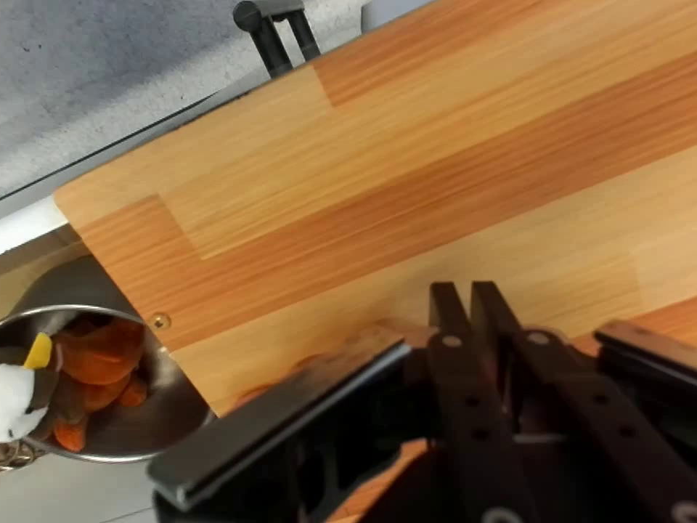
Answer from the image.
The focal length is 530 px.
1. Is the surface at (661, 124) further back in the scene than the surface at (641, 365)?
yes
2. Is the surface at (544, 172) further back in the scene than the surface at (95, 68)?
no
3. Is the surface at (500, 433) further back in the scene than the surface at (178, 402)?
no
4. Estimate the distance from the camera to the surface at (691, 494).
2.7 inches
5. The surface at (95, 68) to the surface at (691, 494), how far?
32.9 inches
